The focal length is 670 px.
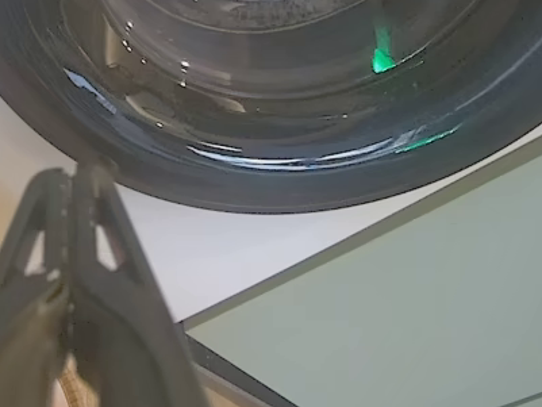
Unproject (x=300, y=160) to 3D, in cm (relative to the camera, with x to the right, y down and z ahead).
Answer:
(2.2, -3.5, 55.9)

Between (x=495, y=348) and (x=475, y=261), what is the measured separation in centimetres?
18.1

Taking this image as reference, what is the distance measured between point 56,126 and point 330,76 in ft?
0.713

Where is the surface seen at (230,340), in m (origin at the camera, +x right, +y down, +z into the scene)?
(-0.051, 0.161, 0.833)

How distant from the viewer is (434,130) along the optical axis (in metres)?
0.553

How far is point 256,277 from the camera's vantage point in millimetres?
729

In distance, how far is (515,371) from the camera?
37.16 inches

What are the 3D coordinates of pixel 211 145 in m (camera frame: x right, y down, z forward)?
(-0.047, -0.046, 0.541)

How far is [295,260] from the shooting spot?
71.5 centimetres

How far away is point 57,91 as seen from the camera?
18.73 inches

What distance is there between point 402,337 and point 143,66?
0.502 meters

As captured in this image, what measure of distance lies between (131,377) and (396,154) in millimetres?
508

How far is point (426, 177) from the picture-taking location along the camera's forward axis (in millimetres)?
577

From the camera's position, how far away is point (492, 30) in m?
0.514

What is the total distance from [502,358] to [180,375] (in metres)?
0.906

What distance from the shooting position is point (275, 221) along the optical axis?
2.173ft

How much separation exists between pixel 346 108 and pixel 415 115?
50mm

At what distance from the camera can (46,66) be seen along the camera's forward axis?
0.461m
